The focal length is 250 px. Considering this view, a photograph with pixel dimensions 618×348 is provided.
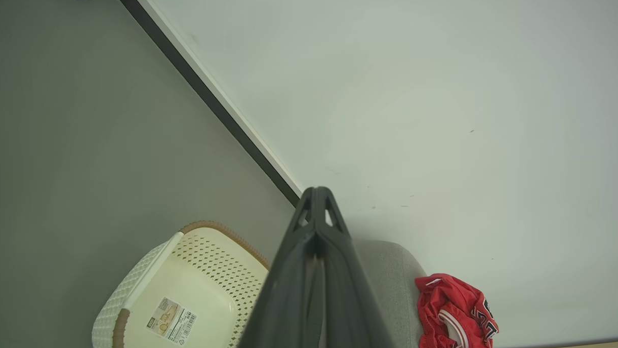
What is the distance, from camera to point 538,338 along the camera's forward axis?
3.701 feet

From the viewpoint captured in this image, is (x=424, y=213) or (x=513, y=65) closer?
(x=513, y=65)

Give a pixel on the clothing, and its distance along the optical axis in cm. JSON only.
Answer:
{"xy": [454, 318], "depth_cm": 51.7}

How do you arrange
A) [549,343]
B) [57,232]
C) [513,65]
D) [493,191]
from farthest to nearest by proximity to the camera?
[549,343], [493,191], [513,65], [57,232]

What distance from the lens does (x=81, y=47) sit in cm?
45.9

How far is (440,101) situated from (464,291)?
46.0 cm

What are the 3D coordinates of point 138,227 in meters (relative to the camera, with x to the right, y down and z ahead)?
(-0.312, 0.098, 0.441)

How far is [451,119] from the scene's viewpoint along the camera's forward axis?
0.593m

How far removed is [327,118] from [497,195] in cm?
55.0

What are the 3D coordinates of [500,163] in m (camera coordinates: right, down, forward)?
(0.517, -0.029, 0.632)

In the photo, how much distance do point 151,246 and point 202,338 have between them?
0.219 meters

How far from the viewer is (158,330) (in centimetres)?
43.4

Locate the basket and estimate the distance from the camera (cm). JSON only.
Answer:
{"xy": [191, 292], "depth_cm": 48.8}

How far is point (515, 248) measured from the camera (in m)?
0.797

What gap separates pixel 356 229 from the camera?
86.5 centimetres

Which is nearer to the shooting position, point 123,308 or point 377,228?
point 123,308

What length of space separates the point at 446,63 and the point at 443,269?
0.768m

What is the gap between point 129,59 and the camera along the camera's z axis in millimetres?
537

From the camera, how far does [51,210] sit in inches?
13.68
